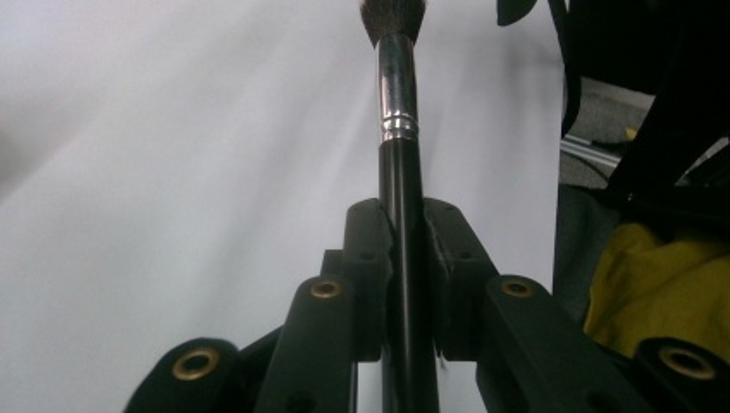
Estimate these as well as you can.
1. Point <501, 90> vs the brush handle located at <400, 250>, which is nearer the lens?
The brush handle located at <400, 250>
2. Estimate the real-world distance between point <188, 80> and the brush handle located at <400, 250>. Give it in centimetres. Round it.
22 cm
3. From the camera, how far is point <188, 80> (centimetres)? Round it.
24 cm
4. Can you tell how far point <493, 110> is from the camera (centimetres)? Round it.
27 cm
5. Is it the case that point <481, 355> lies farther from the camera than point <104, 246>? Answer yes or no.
No
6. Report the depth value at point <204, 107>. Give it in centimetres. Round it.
23 cm
